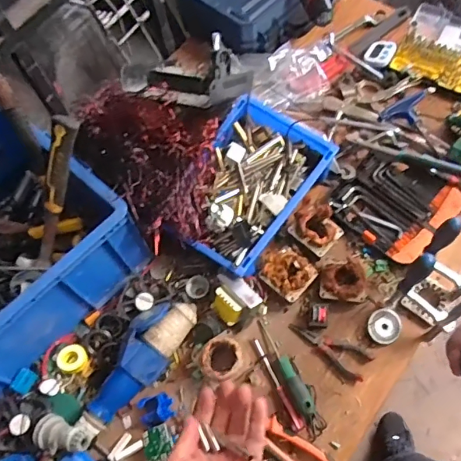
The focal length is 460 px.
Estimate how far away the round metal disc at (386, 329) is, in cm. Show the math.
Edges: (383, 308), (383, 346)
Actual span across the line of sight ≈ 6.8 cm
Apparent span = 346 - 308 = 38 px
Distance from the camera = focal length · actual span / apparent span = 460 · 6.8 / 38 = 82.3 cm
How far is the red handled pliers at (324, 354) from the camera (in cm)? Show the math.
Edges: (293, 324), (355, 383)
Actual span across the line of sight ≈ 15.0 cm
Apparent span = √((355 - 293)² + (383 - 324)²) = 86 px
Distance from the camera = focal length · actual span / apparent span = 460 · 15.0 / 86 = 80.2 cm
